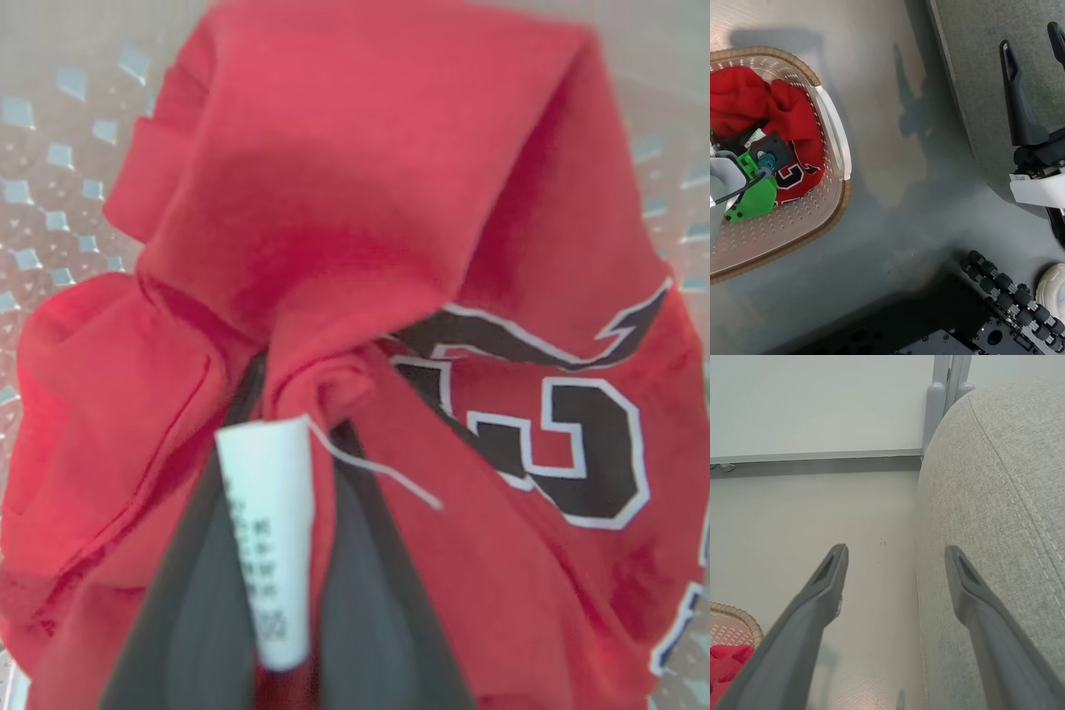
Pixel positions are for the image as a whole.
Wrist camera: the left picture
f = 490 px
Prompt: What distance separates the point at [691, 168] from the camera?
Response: 10.1 centimeters.

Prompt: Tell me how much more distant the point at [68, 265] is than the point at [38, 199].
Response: My estimate is 2.1 centimeters.

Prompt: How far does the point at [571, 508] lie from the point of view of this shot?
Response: Estimated at 13.7 centimeters.

